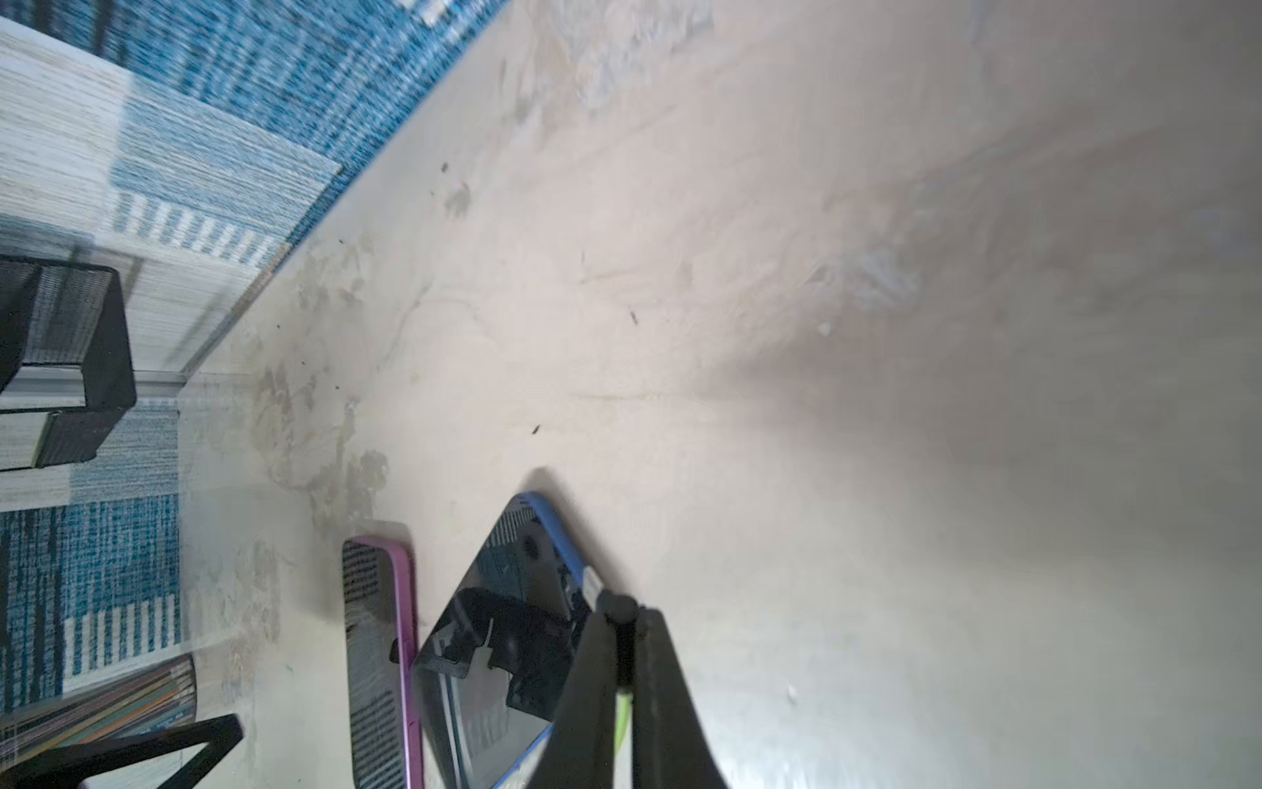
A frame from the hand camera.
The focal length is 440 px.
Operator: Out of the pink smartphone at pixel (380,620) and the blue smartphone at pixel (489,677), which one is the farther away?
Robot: pink smartphone
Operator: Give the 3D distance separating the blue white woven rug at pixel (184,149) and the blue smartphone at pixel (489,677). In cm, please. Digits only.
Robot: 39.0
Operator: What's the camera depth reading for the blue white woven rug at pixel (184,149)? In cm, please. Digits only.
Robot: 31.1
